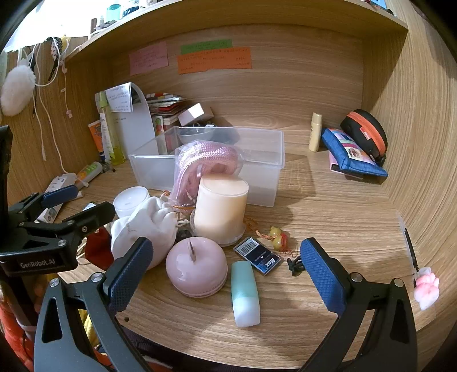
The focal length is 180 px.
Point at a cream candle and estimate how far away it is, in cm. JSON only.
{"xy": [222, 194], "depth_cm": 17.1}
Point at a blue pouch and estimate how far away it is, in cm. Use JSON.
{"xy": [351, 158], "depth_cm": 27.0}
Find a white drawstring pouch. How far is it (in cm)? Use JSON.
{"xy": [154, 220], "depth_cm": 17.3}
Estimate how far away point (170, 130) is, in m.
0.379
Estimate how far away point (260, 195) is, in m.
0.252
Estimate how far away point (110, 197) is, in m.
0.309
